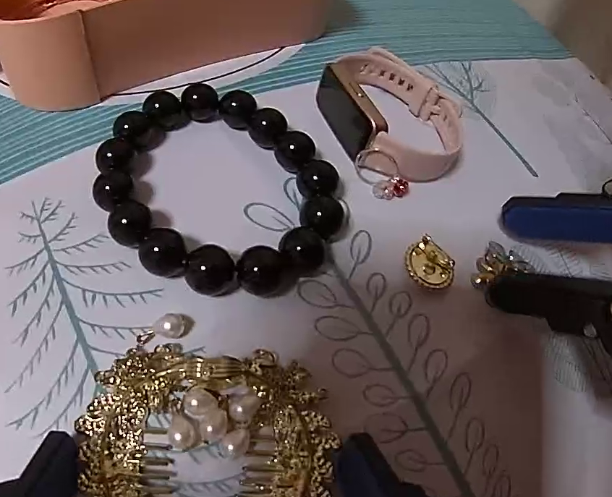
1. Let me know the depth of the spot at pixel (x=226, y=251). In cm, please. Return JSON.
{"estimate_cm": 13.2}
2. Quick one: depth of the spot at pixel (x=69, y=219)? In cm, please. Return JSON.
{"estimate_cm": 14.0}
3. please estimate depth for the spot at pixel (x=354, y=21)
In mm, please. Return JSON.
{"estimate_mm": 246}
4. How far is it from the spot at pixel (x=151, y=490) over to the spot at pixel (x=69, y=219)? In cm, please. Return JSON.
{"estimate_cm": 9.6}
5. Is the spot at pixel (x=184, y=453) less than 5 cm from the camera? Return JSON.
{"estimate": false}
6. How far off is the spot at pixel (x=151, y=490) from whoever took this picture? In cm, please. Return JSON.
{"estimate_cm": 10.1}
